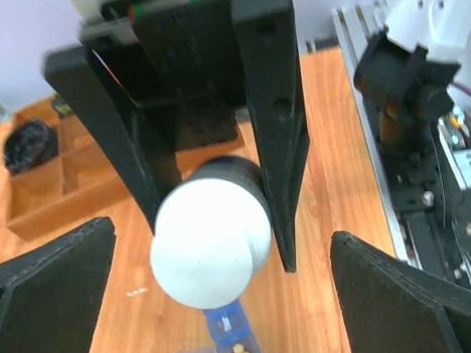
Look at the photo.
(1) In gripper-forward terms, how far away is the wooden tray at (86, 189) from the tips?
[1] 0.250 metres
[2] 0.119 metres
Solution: [1]
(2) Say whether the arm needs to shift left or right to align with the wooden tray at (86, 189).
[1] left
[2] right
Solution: [1]
